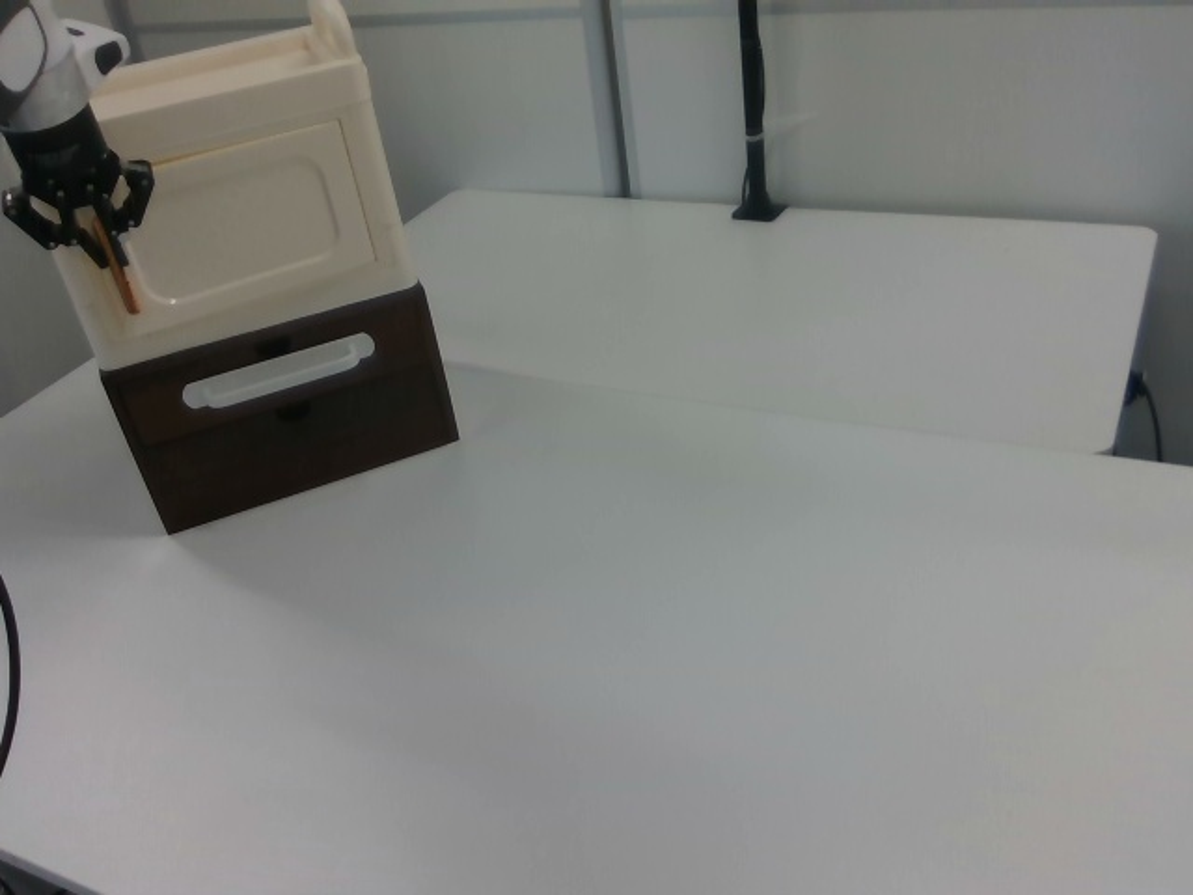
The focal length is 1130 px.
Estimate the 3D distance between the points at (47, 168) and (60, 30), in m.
0.118
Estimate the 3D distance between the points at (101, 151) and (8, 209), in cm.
10.1
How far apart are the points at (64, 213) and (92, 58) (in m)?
0.148
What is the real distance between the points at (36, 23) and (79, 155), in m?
0.143
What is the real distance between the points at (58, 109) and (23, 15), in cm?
11.0
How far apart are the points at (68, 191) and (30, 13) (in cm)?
20.6
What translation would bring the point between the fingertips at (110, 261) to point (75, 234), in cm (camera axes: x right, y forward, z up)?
-1.1, -5.2, 1.7
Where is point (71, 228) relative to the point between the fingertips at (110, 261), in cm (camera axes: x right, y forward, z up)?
-1.1, -5.8, 2.1
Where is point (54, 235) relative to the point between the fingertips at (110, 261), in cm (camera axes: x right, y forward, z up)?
-2.7, -5.8, 1.5
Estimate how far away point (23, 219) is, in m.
1.017
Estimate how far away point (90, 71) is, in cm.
94.7
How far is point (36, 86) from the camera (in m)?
0.900
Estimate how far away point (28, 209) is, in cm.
101.5
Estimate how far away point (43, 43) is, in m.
0.856
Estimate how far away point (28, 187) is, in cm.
99.8
